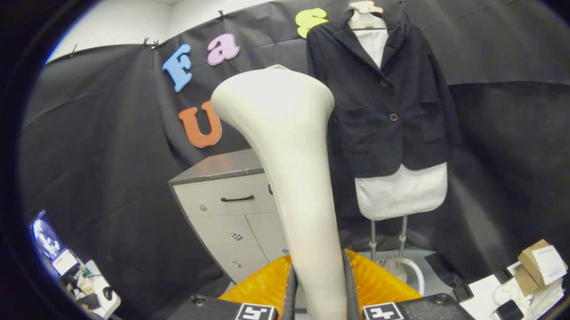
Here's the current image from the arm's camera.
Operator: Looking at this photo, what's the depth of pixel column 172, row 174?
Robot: 1.180m
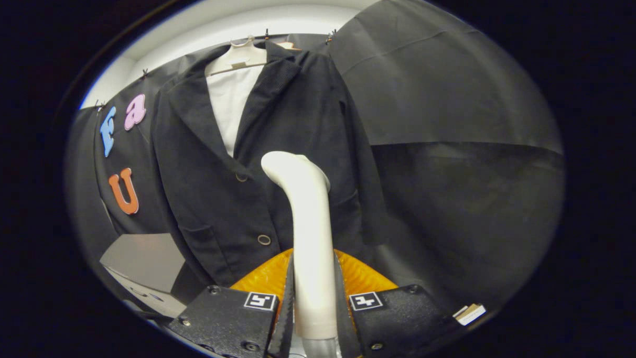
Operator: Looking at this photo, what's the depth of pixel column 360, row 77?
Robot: 0.530m
